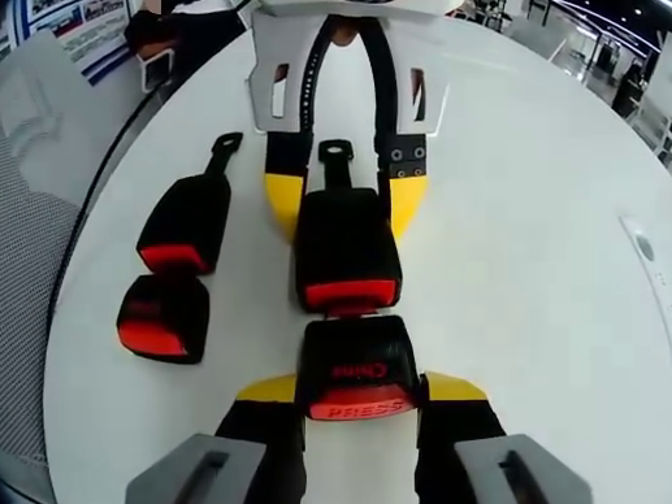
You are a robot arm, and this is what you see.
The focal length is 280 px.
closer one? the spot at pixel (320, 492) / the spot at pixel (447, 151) the spot at pixel (320, 492)
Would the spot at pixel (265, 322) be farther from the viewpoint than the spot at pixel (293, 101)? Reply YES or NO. YES
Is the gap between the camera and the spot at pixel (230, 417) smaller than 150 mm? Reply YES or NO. YES
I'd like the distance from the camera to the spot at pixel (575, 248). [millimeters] 165 mm
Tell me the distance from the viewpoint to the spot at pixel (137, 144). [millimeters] 264 mm
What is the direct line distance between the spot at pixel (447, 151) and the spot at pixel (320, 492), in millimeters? 267 mm
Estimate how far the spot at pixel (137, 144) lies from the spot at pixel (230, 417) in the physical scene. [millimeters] 348 mm
